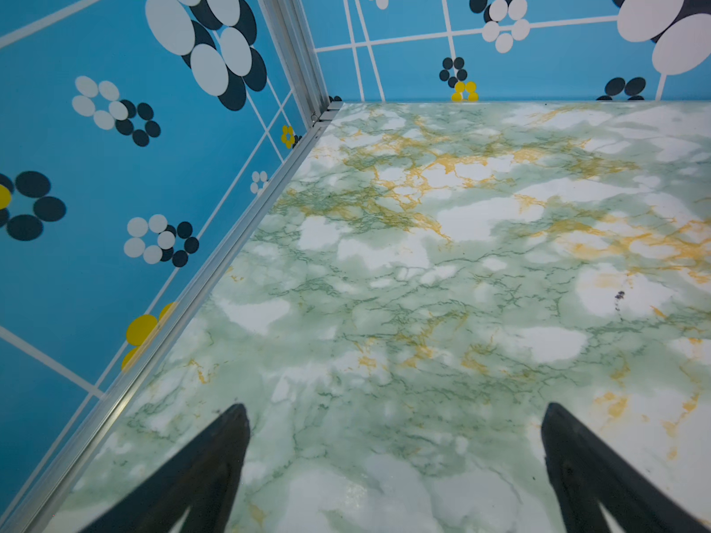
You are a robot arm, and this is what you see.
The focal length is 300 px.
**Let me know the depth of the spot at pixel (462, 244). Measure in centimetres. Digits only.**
24.5

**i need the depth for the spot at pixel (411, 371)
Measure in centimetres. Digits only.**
19.8

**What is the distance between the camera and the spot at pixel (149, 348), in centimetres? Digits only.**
29.3

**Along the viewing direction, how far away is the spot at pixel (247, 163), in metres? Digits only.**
0.394

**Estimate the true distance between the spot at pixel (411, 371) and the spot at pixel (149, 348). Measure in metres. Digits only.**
0.239

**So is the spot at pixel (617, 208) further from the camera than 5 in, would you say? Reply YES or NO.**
YES.

